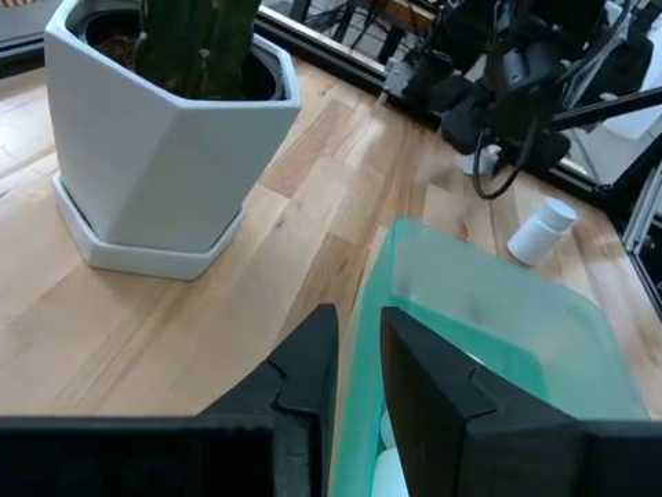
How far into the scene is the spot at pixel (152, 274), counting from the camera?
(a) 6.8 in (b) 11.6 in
b
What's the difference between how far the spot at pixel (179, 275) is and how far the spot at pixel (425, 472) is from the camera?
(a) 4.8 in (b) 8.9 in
b
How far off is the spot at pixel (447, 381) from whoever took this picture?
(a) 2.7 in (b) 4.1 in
a
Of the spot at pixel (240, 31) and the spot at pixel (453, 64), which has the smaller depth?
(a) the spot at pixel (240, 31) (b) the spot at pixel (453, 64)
a
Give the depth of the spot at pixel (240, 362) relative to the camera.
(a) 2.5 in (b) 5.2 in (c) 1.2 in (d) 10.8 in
d
